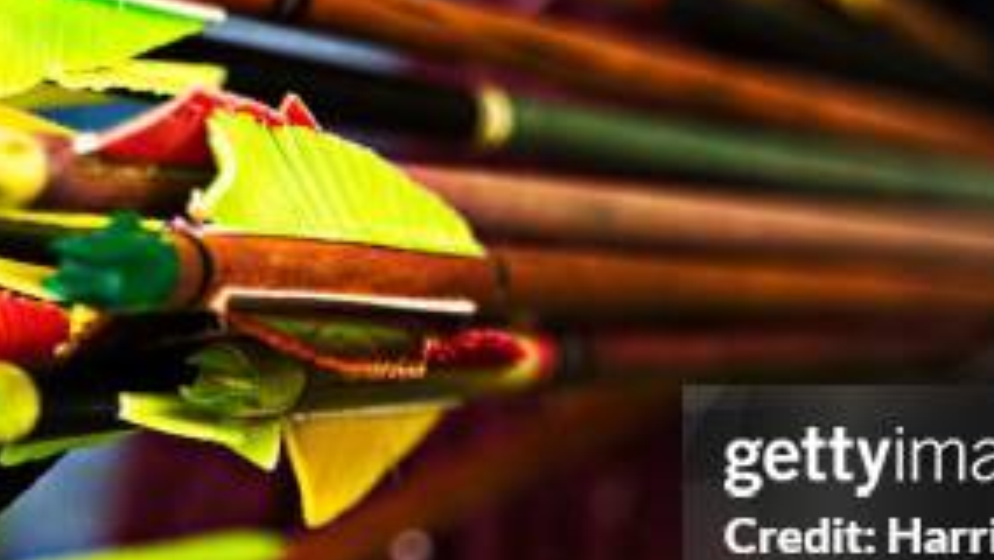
> How far back from the lens is the bundle of arrows in inches? Number only.
17
> Compute the depth of the yellow fletching feather at column 320, row 190 in camera coordinates. In inches, please. Number only.
17
